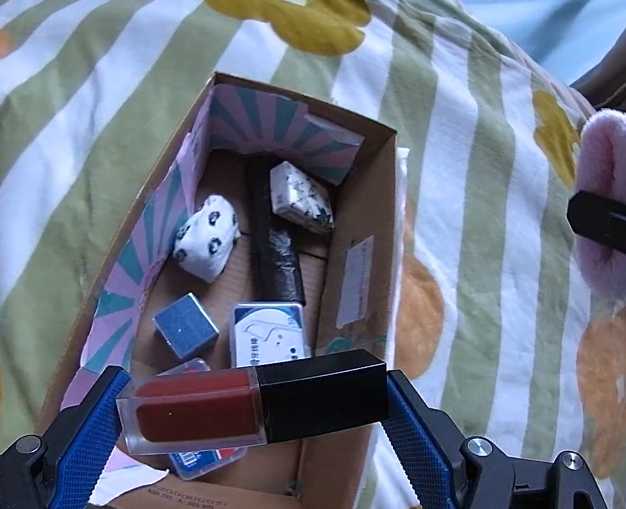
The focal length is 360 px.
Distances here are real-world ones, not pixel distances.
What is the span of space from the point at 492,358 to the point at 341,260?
0.220 meters

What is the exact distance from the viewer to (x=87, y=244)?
269 mm

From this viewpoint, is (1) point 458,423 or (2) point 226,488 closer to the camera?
(2) point 226,488

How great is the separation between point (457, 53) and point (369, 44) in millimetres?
209

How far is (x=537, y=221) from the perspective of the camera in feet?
1.465

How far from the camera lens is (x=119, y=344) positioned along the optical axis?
0.701ft

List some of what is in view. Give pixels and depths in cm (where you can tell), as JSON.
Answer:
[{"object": "open cardboard box", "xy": [363, 246], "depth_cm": 27.7}, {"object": "roll", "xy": [618, 159]}, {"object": "green-striped flowered blanket", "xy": [49, 111], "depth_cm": 28.9}, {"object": "clear-lidded white case", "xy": [267, 336]}, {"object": "speckled white packet", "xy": [301, 195], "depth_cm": 30.4}, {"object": "dark tube", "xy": [273, 236], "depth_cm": 30.6}]

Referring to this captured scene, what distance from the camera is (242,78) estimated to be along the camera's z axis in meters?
0.274

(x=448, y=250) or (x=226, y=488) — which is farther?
(x=448, y=250)

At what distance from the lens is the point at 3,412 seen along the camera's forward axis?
0.187m

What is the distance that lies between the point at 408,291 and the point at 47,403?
320mm

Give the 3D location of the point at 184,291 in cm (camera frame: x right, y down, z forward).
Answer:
(-10.6, 3.0, 28.3)

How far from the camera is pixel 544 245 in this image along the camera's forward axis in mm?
440

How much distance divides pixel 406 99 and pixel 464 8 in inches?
15.90

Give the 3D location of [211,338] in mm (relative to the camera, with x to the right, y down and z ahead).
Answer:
(-70, 59, 242)

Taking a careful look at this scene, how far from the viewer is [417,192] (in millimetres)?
407

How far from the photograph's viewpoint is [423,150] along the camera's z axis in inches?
17.00

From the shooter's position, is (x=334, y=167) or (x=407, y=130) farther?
(x=407, y=130)
